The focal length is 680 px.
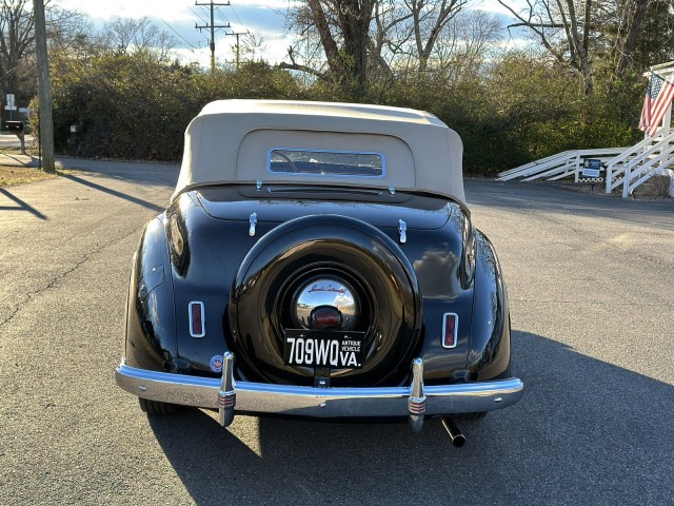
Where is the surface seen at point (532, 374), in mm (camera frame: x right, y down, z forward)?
(1285, 800, 4465)

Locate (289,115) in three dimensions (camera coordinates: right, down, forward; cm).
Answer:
(-30, -86, 425)

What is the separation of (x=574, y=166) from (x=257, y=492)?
2186 cm

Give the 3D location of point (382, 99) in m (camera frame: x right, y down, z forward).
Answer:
(1.67, -5.60, 24.81)

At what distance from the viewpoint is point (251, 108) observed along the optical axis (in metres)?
4.51

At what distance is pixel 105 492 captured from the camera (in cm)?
287

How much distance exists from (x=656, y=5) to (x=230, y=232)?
33765 millimetres

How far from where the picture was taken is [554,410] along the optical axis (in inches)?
154

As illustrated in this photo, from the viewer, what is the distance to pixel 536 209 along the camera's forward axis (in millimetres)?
14297

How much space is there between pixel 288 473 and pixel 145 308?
1002 millimetres

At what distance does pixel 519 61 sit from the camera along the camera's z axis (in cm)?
2830

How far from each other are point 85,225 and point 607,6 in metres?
28.0

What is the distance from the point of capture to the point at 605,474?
3.18 metres

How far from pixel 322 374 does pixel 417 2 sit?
3184 centimetres

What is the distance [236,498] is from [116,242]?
20.1 feet

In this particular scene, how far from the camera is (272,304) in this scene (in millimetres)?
2943

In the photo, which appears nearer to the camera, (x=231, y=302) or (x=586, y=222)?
(x=231, y=302)

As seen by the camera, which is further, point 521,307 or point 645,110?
point 645,110

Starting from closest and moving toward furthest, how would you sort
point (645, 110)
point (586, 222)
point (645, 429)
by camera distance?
point (645, 429) → point (586, 222) → point (645, 110)

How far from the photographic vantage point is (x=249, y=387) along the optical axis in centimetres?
279

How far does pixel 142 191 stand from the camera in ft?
47.4

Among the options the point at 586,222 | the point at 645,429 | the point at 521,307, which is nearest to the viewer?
the point at 645,429

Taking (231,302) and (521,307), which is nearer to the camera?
(231,302)
